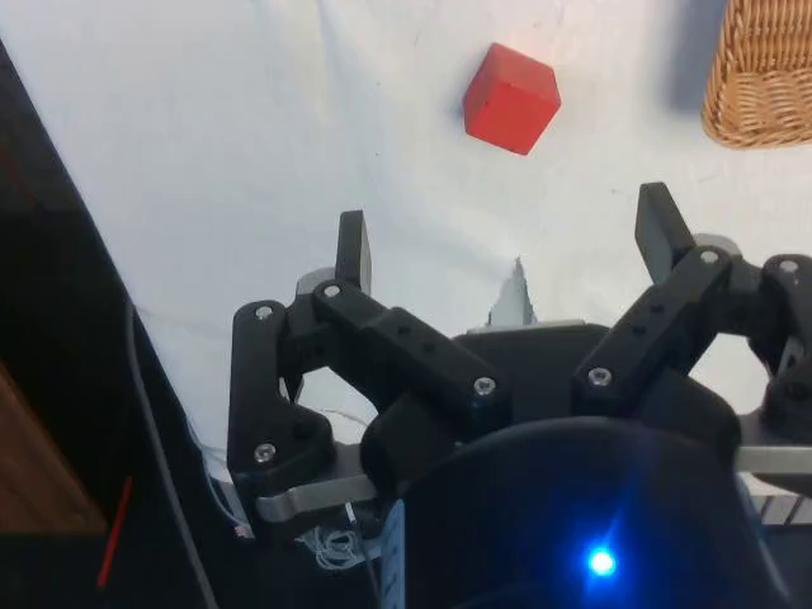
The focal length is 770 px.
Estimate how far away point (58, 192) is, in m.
1.844
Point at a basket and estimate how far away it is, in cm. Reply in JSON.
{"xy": [764, 71], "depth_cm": 55.7}
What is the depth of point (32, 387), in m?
1.629
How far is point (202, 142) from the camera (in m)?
0.619
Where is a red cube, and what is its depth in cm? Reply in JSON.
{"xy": [510, 98], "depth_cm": 53.2}
